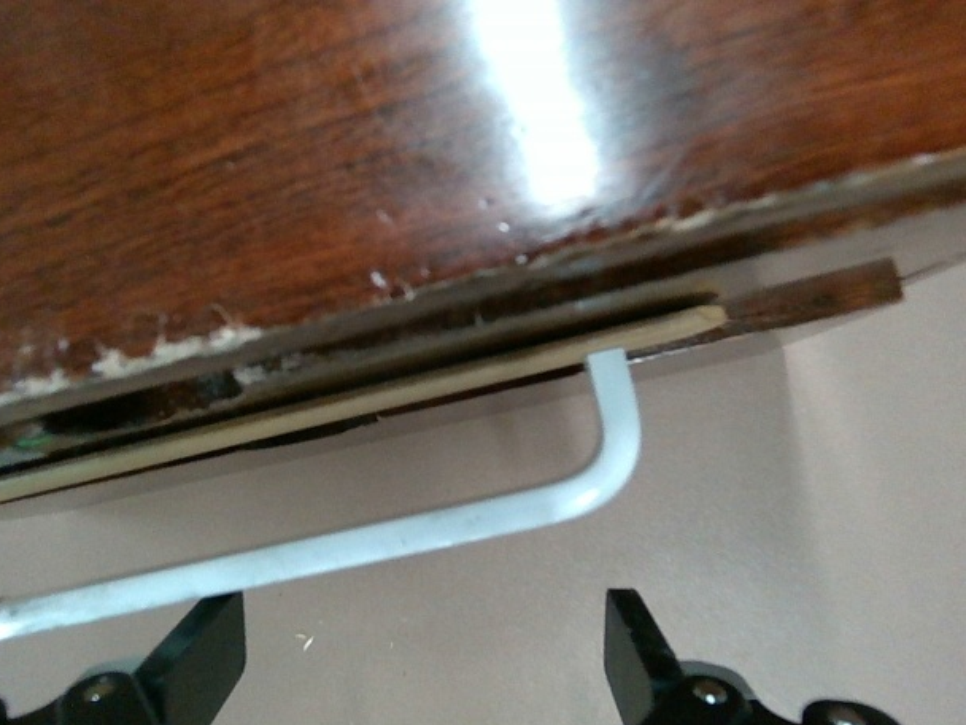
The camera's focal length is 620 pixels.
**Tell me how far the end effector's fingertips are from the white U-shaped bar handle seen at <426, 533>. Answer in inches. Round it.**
2 inches, roughly.

